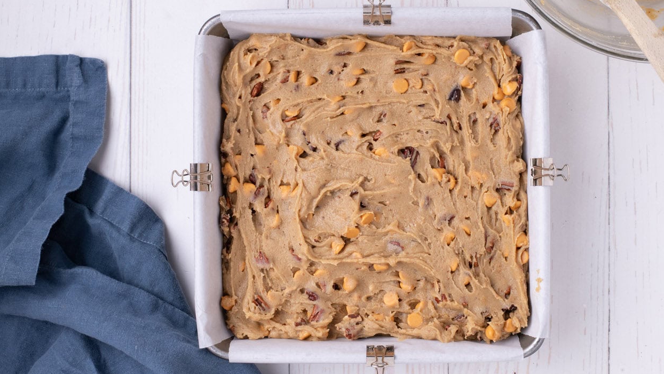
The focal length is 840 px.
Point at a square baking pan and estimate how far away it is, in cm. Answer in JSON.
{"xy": [212, 180], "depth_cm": 52.8}
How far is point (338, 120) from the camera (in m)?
0.542
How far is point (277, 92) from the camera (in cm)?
54.3
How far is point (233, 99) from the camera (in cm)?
54.5
